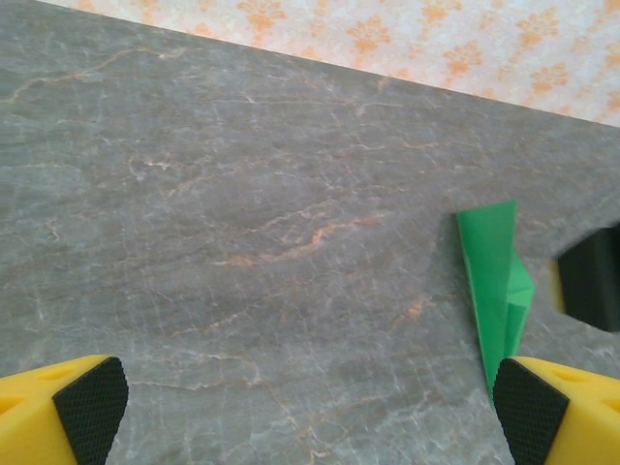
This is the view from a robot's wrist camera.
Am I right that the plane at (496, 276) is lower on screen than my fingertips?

No.

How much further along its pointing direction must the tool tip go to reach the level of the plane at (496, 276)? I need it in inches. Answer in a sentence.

The fingertips would draw level with the plane at (496, 276) after a forward move of 8.9 inches.

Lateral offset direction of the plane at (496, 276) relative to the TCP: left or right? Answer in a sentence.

Relative to the gripper, the plane at (496, 276) is on the right.

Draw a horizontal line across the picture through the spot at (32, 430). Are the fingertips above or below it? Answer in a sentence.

The fingertips appear above the spot at (32, 430) in the picture.

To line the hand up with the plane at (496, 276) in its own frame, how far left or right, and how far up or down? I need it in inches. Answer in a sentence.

Move the gripper 6.6 inches to the right and 4.4 inches down.

